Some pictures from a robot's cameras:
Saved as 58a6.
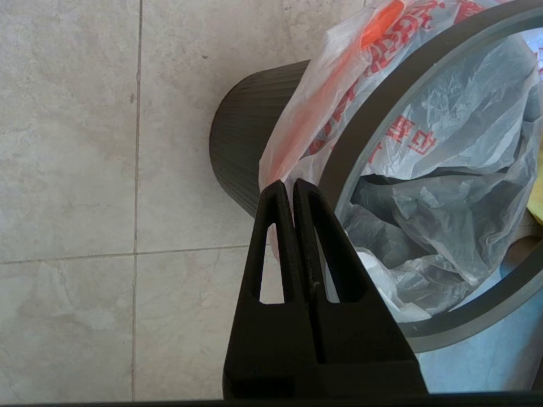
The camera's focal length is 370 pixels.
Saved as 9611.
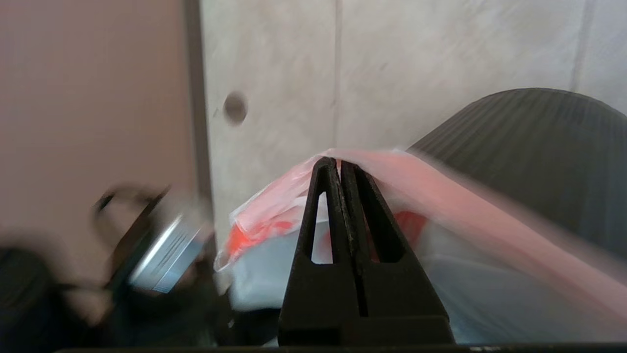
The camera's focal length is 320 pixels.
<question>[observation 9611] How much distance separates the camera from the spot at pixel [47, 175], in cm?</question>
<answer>43.9 centimeters.</answer>
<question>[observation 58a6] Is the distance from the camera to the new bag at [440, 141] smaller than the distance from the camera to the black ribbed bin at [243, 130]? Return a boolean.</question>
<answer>True</answer>
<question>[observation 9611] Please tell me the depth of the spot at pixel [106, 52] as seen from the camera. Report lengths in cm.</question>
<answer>48.5 centimeters.</answer>
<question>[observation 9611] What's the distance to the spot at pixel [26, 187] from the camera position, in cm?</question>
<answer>42.2 centimeters.</answer>
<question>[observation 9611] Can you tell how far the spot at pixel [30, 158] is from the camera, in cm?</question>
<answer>42.3 centimeters.</answer>
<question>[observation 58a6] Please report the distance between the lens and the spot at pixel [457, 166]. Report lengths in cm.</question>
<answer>33.3 centimeters.</answer>
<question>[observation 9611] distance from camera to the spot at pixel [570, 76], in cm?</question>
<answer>34.0 centimeters.</answer>
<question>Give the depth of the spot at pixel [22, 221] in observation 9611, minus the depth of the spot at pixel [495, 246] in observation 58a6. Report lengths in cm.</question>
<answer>8.2 centimeters.</answer>
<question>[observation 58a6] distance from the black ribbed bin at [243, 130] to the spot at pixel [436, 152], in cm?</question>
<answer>18.7 centimeters.</answer>
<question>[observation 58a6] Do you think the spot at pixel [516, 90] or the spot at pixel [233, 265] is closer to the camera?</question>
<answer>The spot at pixel [516, 90].</answer>
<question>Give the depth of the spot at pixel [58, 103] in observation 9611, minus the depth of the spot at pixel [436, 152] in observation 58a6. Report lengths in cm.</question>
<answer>11.9 centimeters.</answer>
